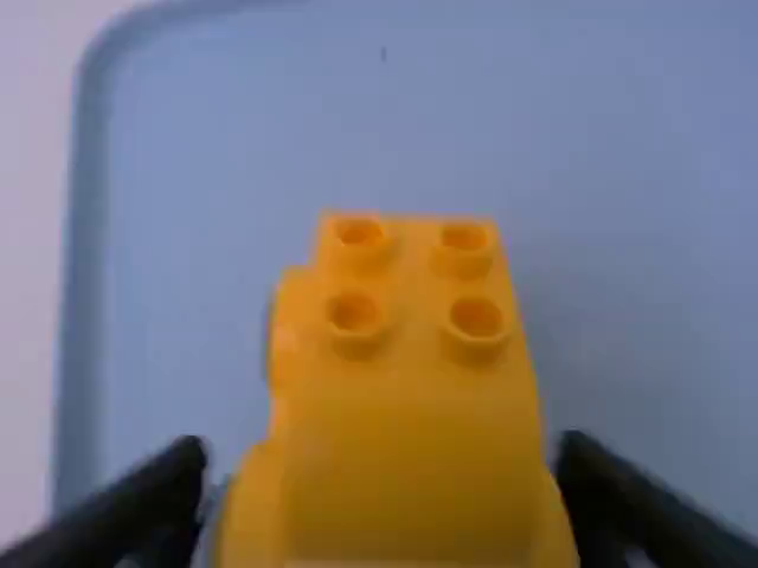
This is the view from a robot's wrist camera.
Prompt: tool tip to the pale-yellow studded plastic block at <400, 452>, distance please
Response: around 4.6 centimeters

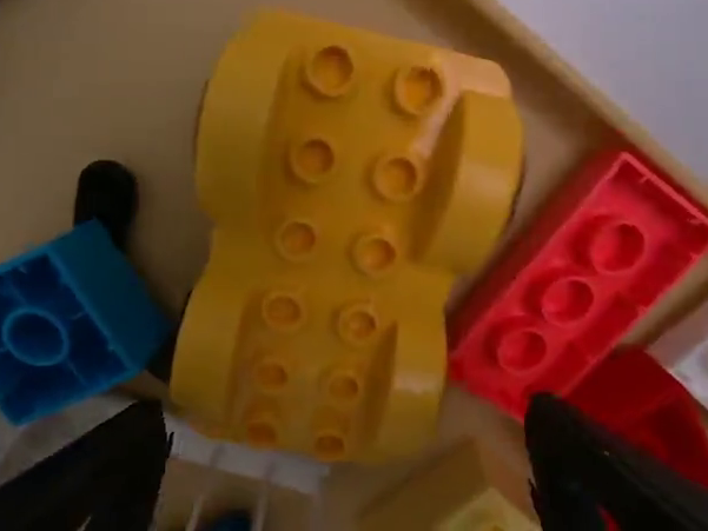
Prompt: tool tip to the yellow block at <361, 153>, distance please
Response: around 5.4 centimeters

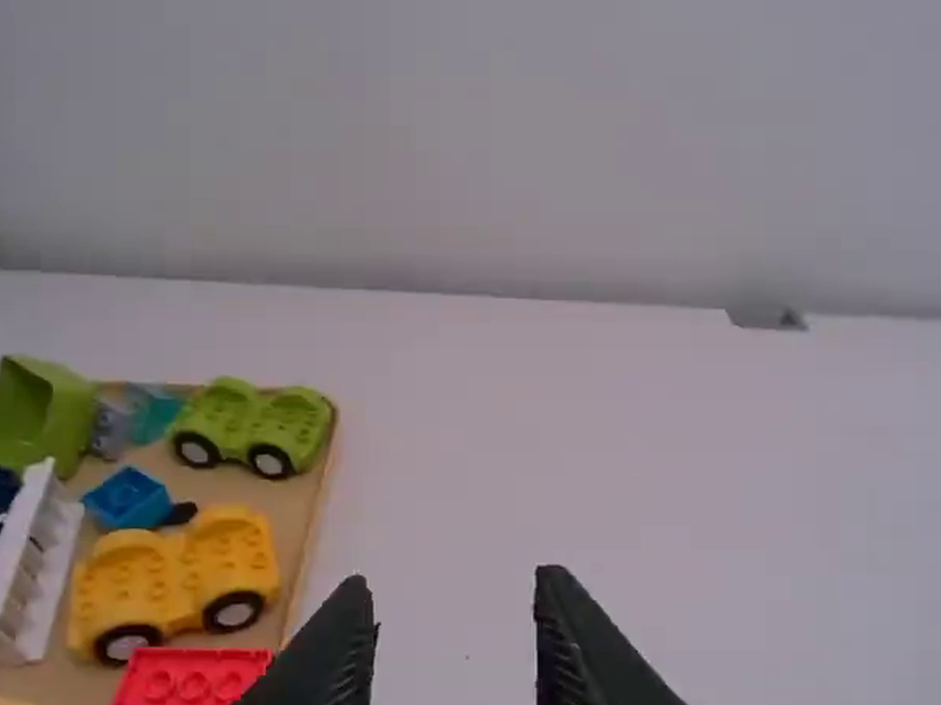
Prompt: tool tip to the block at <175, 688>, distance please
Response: around 23.8 centimeters

